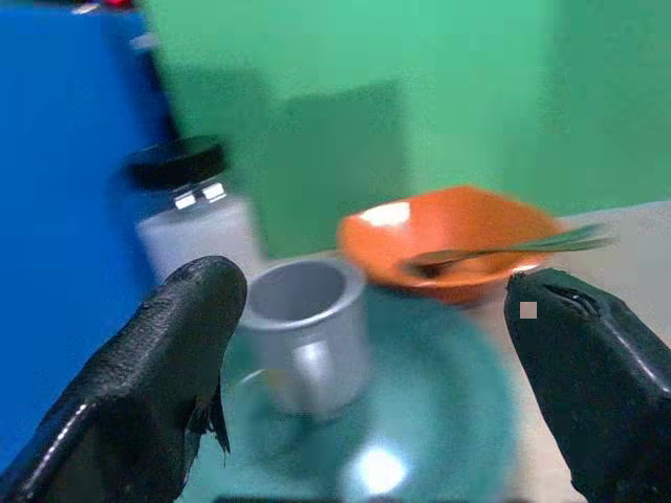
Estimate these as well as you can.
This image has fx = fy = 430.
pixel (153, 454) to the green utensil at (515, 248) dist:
33.1 cm
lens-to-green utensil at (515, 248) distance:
34.6 cm
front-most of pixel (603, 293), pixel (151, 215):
pixel (603, 293)
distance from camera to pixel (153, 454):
6.5 cm
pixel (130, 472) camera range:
6.2 cm
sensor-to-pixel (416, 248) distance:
45.4 cm
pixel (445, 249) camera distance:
44.1 cm
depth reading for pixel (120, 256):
39.4 cm
